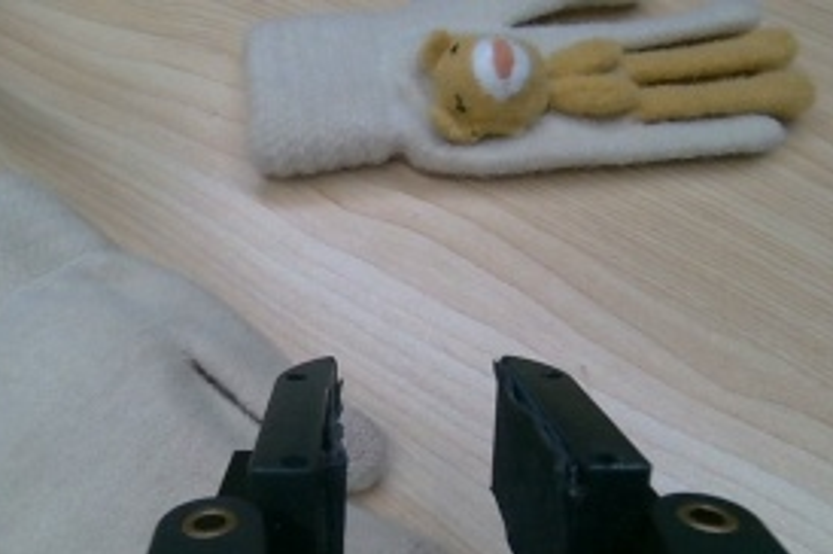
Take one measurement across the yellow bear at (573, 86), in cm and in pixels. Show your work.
Physical size ~ 13.2 cm
Opposite edges: (433, 86), (810, 86)
Size in pixels = 810 - 433 = 377 px
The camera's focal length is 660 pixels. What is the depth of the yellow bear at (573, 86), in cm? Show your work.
Distance = focal length * physical size / size in pixels = 660 * 13.2 / 377 = 23.1 cm
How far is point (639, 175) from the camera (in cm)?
23.0
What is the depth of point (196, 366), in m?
0.179
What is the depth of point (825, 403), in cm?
19.1
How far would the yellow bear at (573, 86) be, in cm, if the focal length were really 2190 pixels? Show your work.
Distance = focal length * physical size / size in pixels = 2190 * 13.2 / 377 = 76.7 cm
